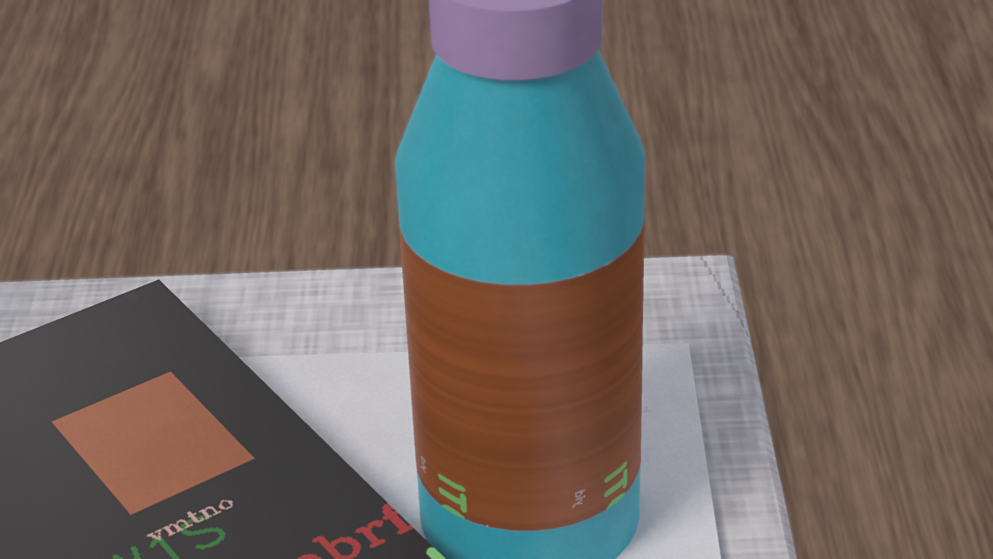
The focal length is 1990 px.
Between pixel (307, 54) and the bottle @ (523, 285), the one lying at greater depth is pixel (307, 54).
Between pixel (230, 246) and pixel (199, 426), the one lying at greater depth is pixel (230, 246).
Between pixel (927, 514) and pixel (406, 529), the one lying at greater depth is pixel (927, 514).
